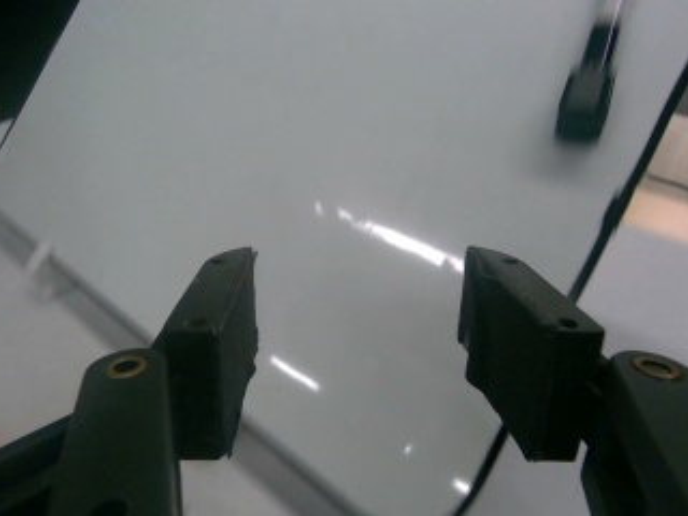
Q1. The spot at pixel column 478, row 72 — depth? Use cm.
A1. I'd say 20.1 cm.

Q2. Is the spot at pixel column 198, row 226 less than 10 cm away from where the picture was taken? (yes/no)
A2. no

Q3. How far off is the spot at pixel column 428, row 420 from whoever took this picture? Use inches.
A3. Close to 6.9 in.

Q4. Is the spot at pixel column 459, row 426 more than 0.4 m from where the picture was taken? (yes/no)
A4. no

